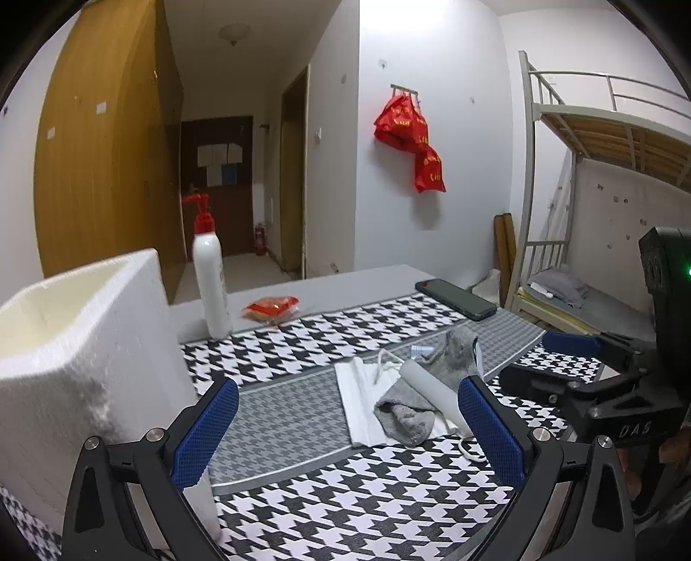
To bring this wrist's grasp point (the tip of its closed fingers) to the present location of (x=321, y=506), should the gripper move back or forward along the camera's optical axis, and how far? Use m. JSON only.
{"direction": "forward", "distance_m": 0.019}

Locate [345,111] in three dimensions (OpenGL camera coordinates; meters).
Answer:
(-0.011, 1.081, -1.244)

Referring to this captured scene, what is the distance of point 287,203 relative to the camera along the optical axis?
2.615 m

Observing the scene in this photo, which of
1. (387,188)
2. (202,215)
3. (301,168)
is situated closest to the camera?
(202,215)

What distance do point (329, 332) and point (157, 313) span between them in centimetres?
25.3

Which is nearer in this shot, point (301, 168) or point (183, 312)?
point (183, 312)

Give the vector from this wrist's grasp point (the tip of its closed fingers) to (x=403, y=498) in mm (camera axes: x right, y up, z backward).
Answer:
(42, -113, -25)

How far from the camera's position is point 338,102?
127.8cm

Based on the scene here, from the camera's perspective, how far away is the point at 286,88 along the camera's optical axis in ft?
6.728

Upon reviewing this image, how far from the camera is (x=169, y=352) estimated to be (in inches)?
6.46

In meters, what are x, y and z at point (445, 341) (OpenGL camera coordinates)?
(0.106, -0.045, -0.271)

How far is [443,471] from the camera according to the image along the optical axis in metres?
0.175

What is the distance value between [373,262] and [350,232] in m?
0.221

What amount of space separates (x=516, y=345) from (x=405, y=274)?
328mm

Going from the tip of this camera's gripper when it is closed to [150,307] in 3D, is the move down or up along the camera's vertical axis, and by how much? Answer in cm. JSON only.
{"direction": "up", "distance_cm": 3.0}

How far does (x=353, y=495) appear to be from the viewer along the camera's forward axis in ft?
0.525

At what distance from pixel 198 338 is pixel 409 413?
307 millimetres

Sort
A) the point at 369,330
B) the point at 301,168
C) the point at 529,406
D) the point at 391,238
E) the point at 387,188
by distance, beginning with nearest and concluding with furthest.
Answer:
the point at 529,406
the point at 369,330
the point at 387,188
the point at 391,238
the point at 301,168

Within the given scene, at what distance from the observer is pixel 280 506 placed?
0.481ft

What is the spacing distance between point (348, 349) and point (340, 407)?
99mm

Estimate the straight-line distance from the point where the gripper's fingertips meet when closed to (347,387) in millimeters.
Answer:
148

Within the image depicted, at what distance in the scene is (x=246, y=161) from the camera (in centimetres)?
315.4

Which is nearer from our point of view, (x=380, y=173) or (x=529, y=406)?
(x=529, y=406)

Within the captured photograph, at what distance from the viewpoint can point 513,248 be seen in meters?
1.986

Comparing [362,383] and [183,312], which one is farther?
[183,312]

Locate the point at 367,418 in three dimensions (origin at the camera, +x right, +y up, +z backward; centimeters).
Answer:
(1.8, -11.0, -22.9)

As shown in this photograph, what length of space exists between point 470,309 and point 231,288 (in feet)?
8.065
